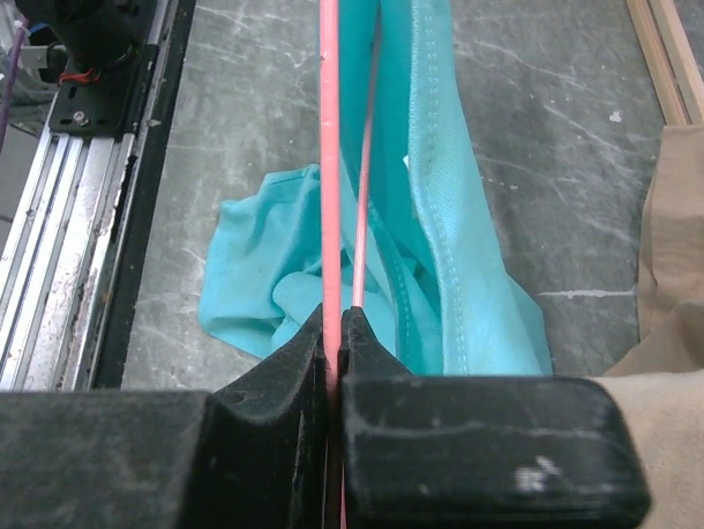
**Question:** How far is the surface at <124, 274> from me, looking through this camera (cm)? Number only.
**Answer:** 39.3

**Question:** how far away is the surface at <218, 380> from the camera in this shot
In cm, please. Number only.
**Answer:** 35.0

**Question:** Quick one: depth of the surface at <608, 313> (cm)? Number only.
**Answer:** 36.5

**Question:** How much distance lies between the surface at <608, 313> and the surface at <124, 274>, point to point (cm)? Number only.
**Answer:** 40.9

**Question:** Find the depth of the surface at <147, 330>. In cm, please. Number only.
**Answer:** 36.5

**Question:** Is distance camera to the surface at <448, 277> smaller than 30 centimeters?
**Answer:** yes

